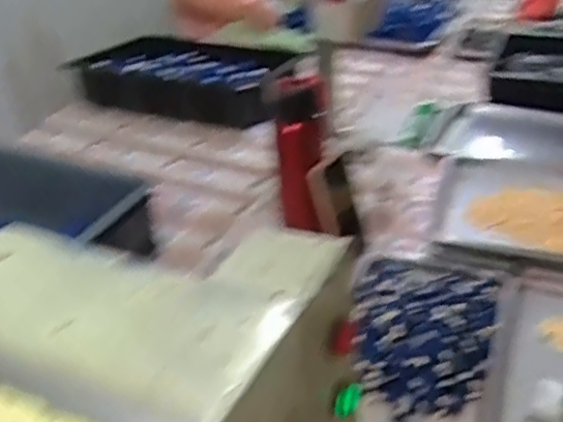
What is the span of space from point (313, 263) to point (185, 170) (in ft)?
2.48

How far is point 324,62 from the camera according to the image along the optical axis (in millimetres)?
1169

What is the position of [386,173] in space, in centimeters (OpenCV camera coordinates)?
(17.8, -6.4, 109.4)

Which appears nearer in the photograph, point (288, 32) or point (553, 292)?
point (553, 292)

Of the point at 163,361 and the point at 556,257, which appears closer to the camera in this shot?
the point at 163,361

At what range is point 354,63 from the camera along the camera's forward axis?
1488 mm

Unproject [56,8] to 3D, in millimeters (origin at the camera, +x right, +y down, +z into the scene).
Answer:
(-698, -628, 2051)

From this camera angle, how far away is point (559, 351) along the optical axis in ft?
2.48

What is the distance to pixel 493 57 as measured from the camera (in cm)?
155.0

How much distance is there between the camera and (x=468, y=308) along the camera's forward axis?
31.44 inches

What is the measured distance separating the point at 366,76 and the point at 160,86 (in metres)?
0.49

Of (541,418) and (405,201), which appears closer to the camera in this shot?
(541,418)

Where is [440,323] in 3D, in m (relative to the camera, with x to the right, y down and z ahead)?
(0.184, 0.130, 0.747)

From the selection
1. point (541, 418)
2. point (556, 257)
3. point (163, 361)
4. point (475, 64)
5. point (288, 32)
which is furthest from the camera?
point (288, 32)

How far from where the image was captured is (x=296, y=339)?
483 millimetres

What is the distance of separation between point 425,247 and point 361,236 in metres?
0.11

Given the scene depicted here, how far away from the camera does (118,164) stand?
1.22m

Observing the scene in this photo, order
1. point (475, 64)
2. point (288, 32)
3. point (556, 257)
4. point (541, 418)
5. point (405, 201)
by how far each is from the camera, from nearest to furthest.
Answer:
point (541, 418) → point (556, 257) → point (405, 201) → point (475, 64) → point (288, 32)

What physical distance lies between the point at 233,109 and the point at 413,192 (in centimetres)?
42.2

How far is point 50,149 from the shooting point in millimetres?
1328

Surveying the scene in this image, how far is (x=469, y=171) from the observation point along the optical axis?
1.04 meters

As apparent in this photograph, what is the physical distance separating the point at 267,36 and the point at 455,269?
3.725ft

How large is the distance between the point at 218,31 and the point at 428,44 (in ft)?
2.47
